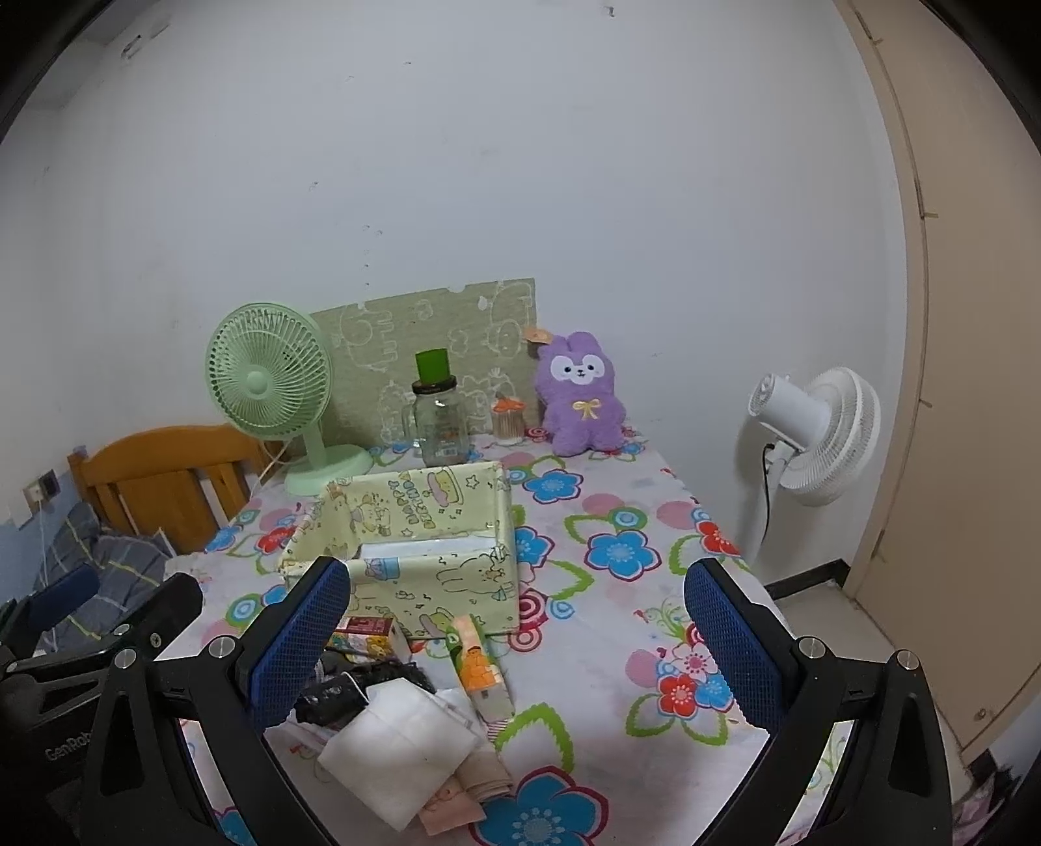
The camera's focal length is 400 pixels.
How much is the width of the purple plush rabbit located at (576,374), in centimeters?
11.9 centimeters.
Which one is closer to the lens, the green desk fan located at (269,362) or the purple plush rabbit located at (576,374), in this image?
The green desk fan.
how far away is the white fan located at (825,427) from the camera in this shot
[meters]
0.587 meters.
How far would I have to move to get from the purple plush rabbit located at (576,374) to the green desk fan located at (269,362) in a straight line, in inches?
18.6 inches.
